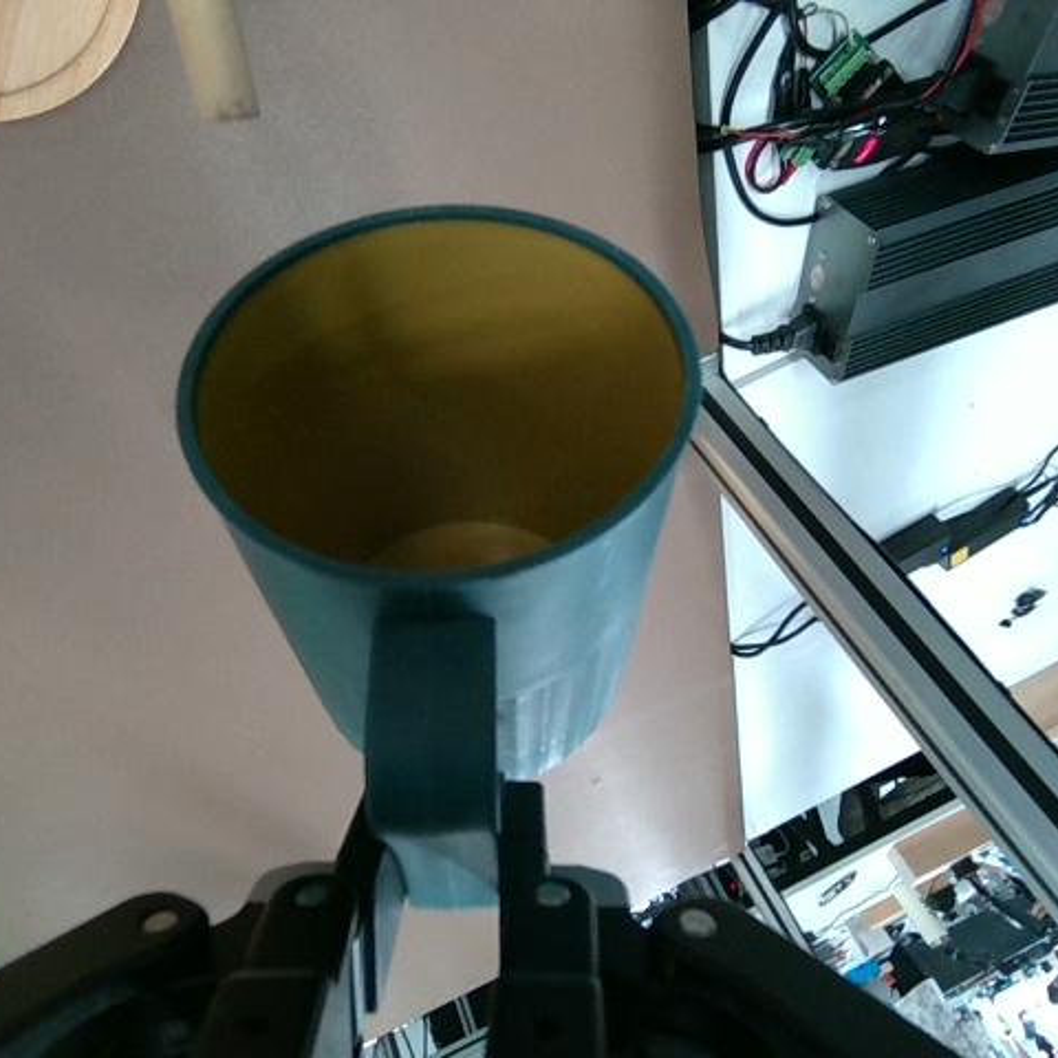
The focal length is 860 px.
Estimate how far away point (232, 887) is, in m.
0.894
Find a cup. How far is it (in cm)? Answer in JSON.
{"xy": [444, 439], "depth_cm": 17.8}
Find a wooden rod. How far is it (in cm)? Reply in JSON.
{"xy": [212, 54], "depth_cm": 34.9}
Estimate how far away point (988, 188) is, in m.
0.521
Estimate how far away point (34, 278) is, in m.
0.384
